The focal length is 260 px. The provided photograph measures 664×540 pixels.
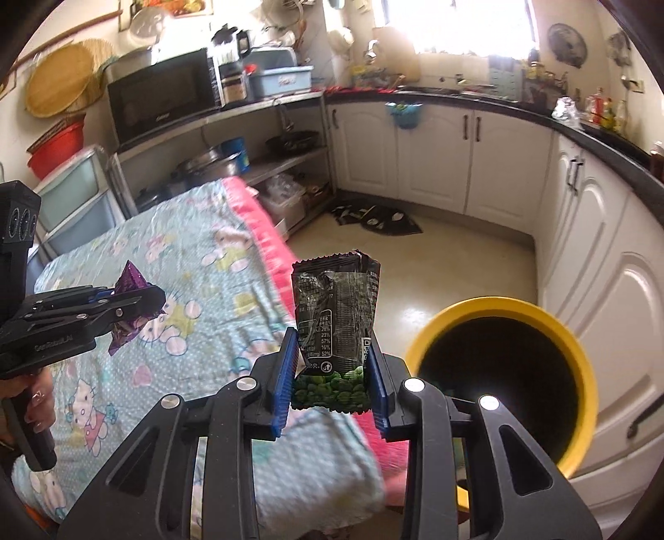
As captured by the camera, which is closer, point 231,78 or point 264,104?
point 231,78

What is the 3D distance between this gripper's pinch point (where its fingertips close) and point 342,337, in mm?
30

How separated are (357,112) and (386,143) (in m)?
0.247

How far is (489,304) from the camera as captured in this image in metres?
0.290

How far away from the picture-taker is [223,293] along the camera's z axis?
305 millimetres

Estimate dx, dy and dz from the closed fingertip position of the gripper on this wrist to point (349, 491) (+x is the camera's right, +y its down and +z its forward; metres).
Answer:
(0.013, 0.119, 0.002)

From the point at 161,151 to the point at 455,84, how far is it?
181.4 cm

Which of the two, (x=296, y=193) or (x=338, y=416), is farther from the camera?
(x=296, y=193)

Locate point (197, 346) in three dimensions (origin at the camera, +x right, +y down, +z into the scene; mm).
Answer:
(-143, 80, 243)

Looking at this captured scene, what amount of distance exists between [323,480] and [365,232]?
1.330 metres

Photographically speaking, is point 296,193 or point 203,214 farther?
point 296,193

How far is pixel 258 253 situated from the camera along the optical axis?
1.143 feet

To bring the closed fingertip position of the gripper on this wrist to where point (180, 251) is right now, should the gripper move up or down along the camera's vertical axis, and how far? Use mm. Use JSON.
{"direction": "up", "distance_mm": 75}

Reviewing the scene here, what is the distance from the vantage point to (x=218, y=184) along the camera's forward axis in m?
0.657

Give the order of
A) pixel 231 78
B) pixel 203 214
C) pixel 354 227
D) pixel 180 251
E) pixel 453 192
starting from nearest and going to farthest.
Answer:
pixel 180 251
pixel 203 214
pixel 231 78
pixel 453 192
pixel 354 227

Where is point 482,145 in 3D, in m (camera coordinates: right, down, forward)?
(0.741, -0.613, 0.952)

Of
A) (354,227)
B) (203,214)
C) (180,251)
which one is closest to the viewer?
(180,251)

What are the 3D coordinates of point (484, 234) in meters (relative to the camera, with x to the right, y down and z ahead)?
(0.883, -0.216, 1.246)

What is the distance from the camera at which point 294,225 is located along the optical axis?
1.397 metres

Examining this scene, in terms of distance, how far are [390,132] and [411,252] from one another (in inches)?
26.18

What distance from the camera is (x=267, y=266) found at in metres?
0.326

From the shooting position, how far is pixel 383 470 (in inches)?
5.64

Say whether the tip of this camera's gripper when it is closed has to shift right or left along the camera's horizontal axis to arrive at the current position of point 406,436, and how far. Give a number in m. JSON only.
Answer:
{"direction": "right", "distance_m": 0.023}

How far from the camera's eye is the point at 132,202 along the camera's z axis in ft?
2.226

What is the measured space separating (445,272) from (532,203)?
61.5 cm

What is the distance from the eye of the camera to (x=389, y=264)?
1.179m

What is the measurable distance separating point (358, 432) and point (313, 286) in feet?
0.404
